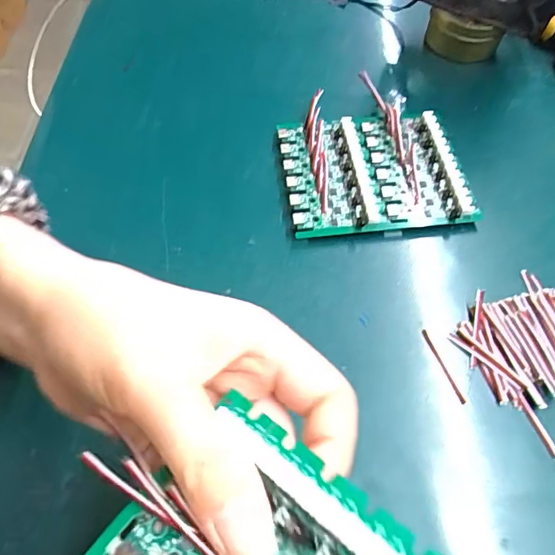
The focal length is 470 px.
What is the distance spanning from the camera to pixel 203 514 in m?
0.134

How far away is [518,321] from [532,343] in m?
0.014

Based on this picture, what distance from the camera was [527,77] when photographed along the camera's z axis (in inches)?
15.40

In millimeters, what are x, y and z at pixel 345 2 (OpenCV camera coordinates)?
(64, -259, 446)

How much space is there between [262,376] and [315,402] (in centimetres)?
2.1

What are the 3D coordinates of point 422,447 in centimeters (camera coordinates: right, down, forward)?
(7.5, 8.8, 24.5)

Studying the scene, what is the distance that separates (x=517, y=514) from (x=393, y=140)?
0.247m

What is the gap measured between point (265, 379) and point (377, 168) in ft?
0.687

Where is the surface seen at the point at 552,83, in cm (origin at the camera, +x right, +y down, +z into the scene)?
(22.8, -16.1, 39.2)

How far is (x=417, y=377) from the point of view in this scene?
10.38 inches

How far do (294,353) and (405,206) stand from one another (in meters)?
0.177

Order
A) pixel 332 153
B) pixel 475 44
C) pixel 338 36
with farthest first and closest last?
pixel 338 36
pixel 475 44
pixel 332 153

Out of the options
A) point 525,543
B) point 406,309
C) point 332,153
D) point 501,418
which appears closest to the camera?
point 525,543

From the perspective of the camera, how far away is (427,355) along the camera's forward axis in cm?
27.1

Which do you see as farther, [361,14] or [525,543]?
[361,14]

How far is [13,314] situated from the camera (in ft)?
0.574

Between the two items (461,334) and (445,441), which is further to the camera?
(461,334)

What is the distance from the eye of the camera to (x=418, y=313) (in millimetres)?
285

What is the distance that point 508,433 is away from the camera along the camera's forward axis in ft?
0.818

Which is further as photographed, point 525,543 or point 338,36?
point 338,36

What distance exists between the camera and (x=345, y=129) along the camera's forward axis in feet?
1.129

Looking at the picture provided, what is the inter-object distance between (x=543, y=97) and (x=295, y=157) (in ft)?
0.726

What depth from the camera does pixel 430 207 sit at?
1.032 feet
